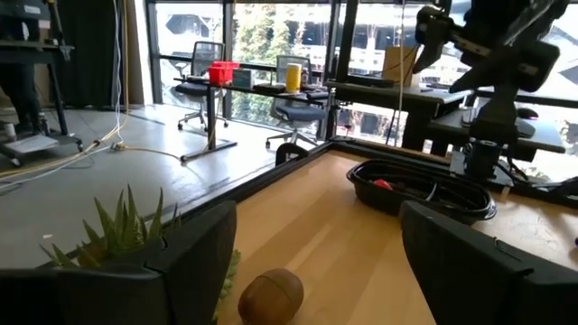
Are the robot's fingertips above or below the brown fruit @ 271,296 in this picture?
above

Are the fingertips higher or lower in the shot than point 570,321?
higher

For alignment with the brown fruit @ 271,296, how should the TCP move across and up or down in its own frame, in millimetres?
left by 29mm and down by 142mm

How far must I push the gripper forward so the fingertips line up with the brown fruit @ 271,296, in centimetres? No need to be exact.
11cm

